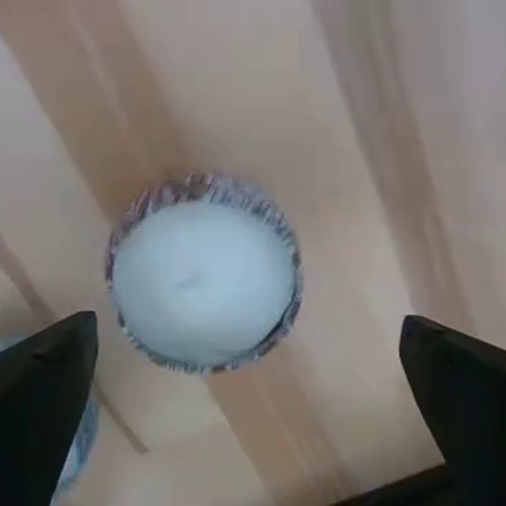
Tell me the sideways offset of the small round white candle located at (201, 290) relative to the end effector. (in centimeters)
left 1.3
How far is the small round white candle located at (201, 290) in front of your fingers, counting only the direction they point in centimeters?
2.4
